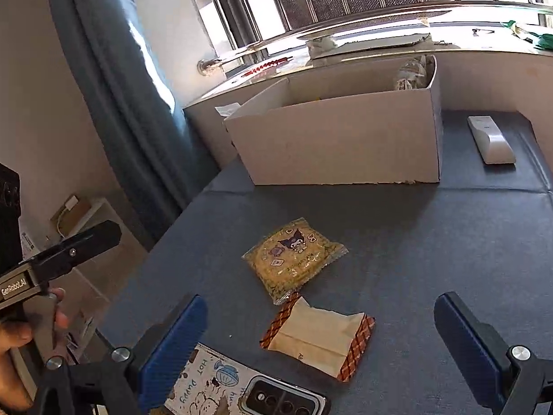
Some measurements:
Working rightmost-first in the camera view, which should be grasped before the other, the yellow cartoon-print snack packet at column 294, row 259 or the white remote?
(a) the white remote
(b) the yellow cartoon-print snack packet
(a) the white remote
Suppose a light puff of air blows the yellow cartoon-print snack packet at column 294, row 259 slightly toward the camera's left. Do the yellow cartoon-print snack packet at column 294, row 259 and the white remote end up further apart or closer together?
(a) further apart
(b) closer together
(a) further apart
